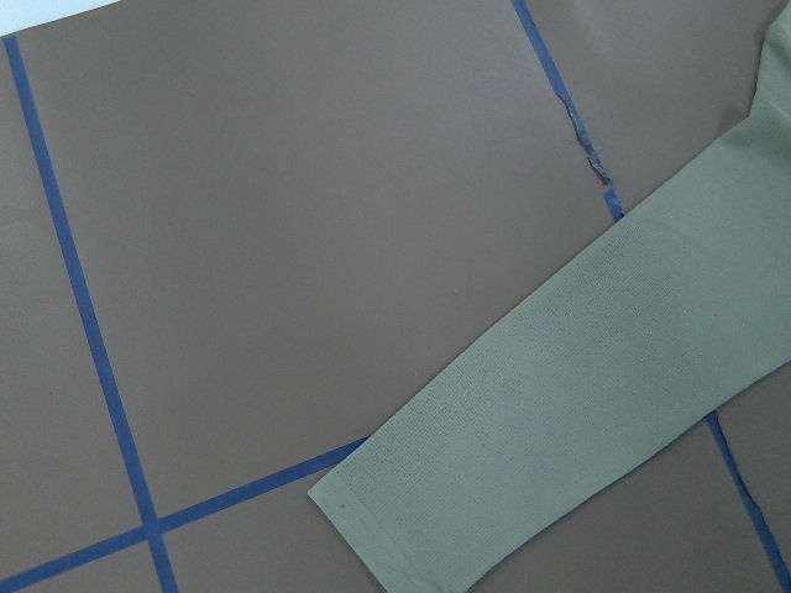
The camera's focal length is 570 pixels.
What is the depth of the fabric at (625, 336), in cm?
41.8
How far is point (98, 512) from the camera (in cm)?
39.4
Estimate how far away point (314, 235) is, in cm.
43.7
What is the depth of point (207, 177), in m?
0.440
